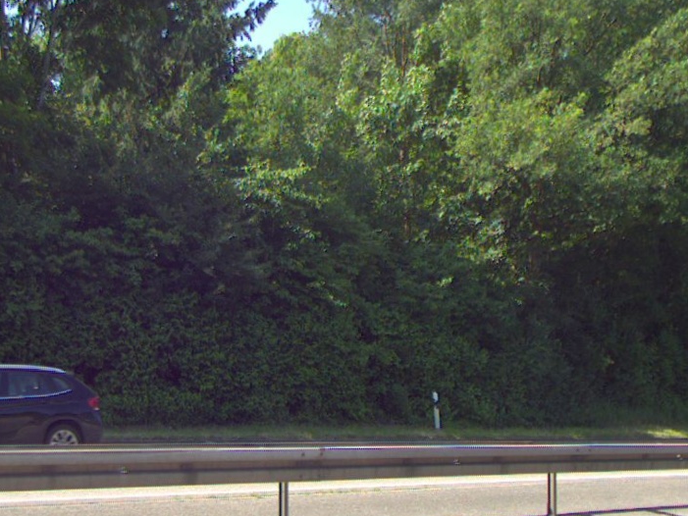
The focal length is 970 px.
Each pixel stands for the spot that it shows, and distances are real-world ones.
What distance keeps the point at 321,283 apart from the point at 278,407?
150 inches

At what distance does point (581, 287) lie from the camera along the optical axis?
130 ft

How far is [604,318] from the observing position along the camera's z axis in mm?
41225

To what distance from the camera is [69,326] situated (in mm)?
24167

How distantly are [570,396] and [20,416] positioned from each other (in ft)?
85.0

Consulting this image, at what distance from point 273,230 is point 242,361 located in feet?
16.3

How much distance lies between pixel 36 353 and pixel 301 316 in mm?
8292

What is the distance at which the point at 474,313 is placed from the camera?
35367 mm

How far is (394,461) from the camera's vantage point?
9779mm

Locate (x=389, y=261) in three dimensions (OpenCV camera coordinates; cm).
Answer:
(143, 13, 3441)

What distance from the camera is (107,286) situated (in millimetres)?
25423

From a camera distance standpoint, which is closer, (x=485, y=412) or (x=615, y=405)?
(x=485, y=412)

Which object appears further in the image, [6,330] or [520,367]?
[520,367]

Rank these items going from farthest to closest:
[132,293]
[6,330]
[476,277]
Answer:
[476,277], [132,293], [6,330]

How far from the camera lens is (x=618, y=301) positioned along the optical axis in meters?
43.9

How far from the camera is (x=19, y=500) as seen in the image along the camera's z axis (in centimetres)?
902

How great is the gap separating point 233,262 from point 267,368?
3439 millimetres

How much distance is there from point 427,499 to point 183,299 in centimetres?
1566

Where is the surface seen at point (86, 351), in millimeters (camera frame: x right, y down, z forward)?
(-6666, 2279, 24546)

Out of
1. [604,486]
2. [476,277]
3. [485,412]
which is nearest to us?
[604,486]

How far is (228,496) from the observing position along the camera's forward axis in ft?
34.1

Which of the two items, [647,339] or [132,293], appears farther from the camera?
[647,339]

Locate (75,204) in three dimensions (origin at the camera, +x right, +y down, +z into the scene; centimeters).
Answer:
(-747, -152, 2661)
